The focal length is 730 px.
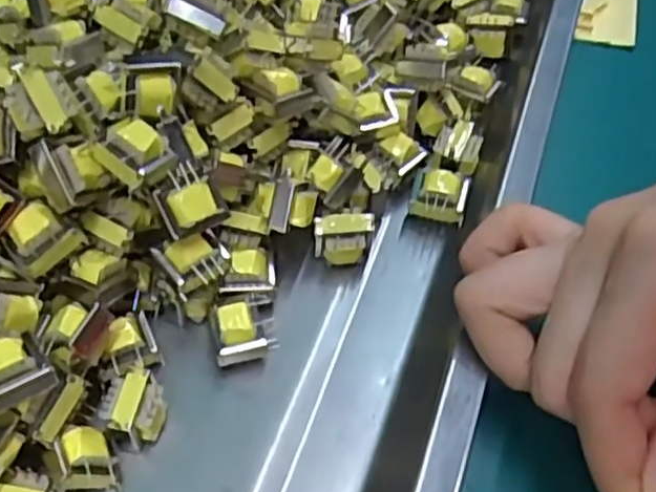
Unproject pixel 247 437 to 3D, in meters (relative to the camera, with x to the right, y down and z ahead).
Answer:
(-0.025, 0.059, 0.219)

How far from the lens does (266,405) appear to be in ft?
0.738

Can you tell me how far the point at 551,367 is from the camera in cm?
19.3

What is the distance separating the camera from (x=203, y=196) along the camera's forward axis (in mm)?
216

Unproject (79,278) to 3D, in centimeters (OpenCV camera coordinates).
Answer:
(-7.5, 1.0, 21.6)

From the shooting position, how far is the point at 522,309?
20.9 cm

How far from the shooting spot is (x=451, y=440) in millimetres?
202

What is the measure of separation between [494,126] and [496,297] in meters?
0.109

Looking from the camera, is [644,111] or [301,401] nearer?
[301,401]

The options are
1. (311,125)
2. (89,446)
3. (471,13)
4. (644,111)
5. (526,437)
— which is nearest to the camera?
(89,446)

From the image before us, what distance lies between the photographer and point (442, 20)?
320 millimetres

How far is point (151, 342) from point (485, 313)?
0.102 meters

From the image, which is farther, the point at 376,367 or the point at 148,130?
the point at 376,367

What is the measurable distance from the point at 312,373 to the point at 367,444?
0.095ft

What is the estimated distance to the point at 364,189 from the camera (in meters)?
0.259

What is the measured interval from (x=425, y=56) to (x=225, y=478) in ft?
0.555

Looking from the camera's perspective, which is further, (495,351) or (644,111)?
(644,111)

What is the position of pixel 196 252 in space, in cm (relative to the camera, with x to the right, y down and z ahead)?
(-4.0, 0.2, 22.2)

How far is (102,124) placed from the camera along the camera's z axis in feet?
0.738

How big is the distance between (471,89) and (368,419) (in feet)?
0.465

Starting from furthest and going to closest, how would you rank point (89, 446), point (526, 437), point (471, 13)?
point (471, 13)
point (526, 437)
point (89, 446)

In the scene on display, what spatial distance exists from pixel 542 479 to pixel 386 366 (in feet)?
0.191

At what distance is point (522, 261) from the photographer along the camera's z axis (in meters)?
0.213
